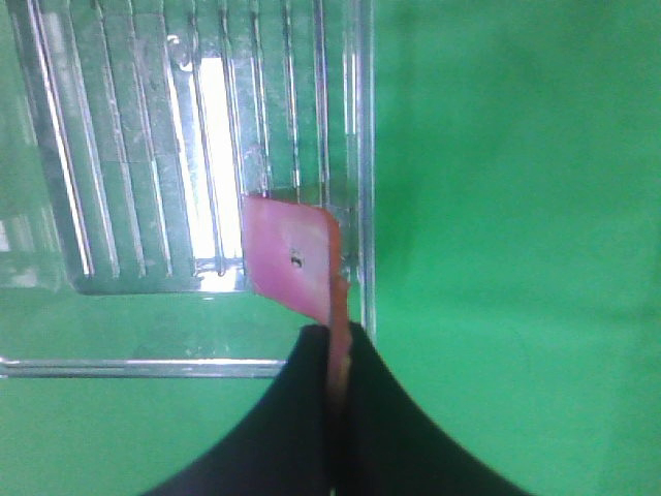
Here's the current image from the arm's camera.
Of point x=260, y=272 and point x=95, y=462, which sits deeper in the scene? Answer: Point x=95, y=462.
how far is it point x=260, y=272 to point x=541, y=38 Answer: 0.128 m.
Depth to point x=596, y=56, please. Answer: 0.177 m.
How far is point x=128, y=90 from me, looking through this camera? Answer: 0.189 m.
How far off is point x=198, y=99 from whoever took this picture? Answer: 0.189 m.
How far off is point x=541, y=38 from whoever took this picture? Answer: 0.176 m.
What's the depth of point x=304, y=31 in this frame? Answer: 0.179 m.
